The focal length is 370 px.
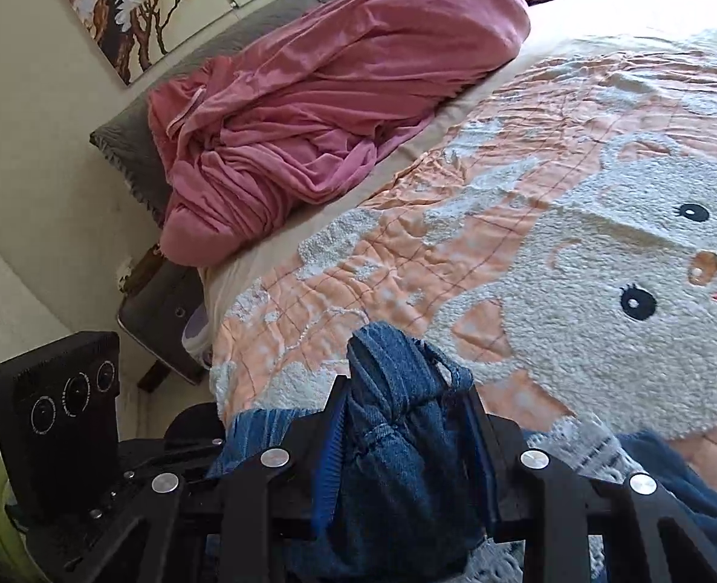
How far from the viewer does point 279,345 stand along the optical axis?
0.41 m

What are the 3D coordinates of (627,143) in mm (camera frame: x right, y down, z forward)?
(295, -171, 311)

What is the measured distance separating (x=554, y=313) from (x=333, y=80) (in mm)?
645

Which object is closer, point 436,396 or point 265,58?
point 436,396

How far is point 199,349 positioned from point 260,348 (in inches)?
30.88

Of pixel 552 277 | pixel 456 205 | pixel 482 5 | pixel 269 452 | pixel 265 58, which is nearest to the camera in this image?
pixel 269 452

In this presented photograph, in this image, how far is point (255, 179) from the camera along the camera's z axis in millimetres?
668

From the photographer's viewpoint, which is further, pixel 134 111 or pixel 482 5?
pixel 134 111

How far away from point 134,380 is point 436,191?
6.327 feet

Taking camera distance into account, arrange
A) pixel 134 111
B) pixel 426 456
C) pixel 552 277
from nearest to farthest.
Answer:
pixel 426 456 → pixel 552 277 → pixel 134 111

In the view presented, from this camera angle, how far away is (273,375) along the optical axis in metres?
0.37

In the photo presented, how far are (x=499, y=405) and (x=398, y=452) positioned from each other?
14.1cm

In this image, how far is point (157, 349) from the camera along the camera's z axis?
52.87 inches

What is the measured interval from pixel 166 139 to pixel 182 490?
1.36 meters

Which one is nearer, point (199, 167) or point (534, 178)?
point (534, 178)

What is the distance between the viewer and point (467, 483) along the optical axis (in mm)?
92

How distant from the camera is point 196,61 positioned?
123.0 centimetres

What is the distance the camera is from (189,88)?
3.539 ft

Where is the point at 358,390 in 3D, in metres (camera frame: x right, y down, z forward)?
(-0.001, 0.034, 0.124)

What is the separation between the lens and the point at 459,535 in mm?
90

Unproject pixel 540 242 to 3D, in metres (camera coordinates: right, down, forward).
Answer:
(0.158, -0.043, 0.295)

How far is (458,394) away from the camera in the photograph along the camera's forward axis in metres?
0.11

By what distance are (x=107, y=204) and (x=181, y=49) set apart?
0.76 meters
